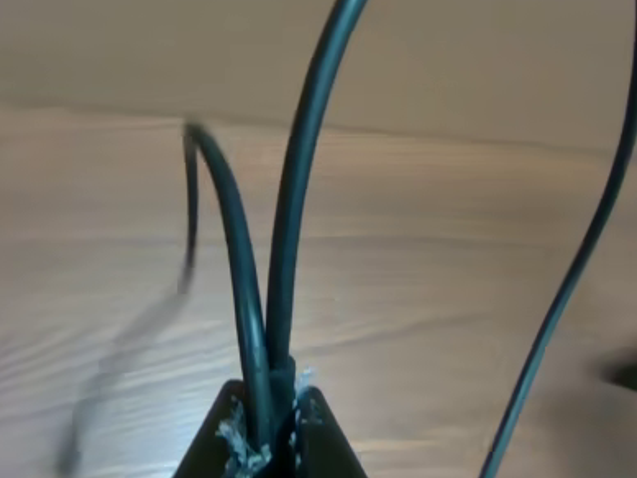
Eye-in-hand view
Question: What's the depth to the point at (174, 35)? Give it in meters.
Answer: 0.507 m.

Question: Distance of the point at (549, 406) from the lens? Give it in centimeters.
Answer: Somewhere near 58.6 cm.

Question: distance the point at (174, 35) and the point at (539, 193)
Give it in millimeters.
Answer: I get 521 mm.

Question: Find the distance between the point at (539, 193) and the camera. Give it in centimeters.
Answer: It's about 74.8 cm away.

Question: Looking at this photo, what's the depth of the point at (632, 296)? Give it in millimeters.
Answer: About 709 mm.

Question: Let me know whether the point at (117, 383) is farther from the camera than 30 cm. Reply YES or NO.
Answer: YES

